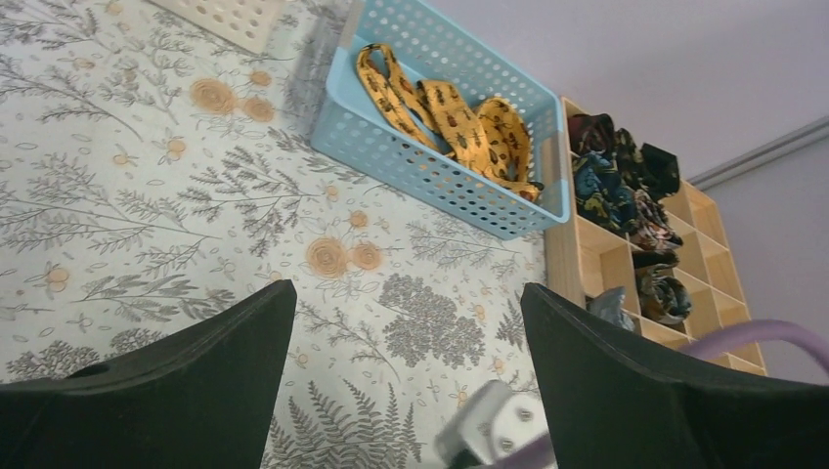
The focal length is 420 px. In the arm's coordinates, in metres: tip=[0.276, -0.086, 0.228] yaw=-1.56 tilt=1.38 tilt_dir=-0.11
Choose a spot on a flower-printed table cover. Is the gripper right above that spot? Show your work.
Flower-printed table cover: at (177, 204)
Going straight down, the gripper lands at: (260, 377)
Offset right in the picture ≈ -0.087 m
Offset up in the picture ≈ 0.125 m
Picture right, in the arm's axes = (cos(yaw), sin(yaw)) = (cos(-1.56), sin(-1.56)) = (0.011, -1.000)
Picture up, in the arm's axes = (-sin(yaw), cos(yaw)) = (1.000, 0.011)
Move = offset right × picture right + offset up × picture up = -0.087 × (0.011, -1.000) + 0.125 × (1.000, 0.011) = (0.124, 0.088) m
New position = tip + move = (0.276, -0.086) + (0.124, 0.088) = (0.400, 0.002) m
Distance to move = √(0.124² + 0.088²) = 0.152 m
Lined up (within 0.02 m)? 0.152 ≥ 0.02, so no
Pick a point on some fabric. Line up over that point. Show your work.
Fabric: at (485, 134)
Going straight down, the gripper lands at: (260, 377)
Offset right in the picture ≈ 0.211 m
Offset up in the picture ≈ 0.302 m
Picture right, in the arm's axes = (cos(yaw), sin(yaw)) = (cos(-1.56), sin(-1.56)) = (0.011, -1.000)
Picture up, in the arm's axes = (-sin(yaw), cos(yaw)) = (1.000, 0.011)
Move = offset right × picture right + offset up × picture up = 0.211 × (0.011, -1.000) + 0.302 × (1.000, 0.011) = (0.304, -0.208) m
New position = tip + move = (0.276, -0.086) + (0.304, -0.208) = (0.580, -0.294) m
Distance to move = √(0.304² + (-0.208)²) = 0.368 m
Lined up before the move (within 0.02 m)? 0.368 ≥ 0.02, so no
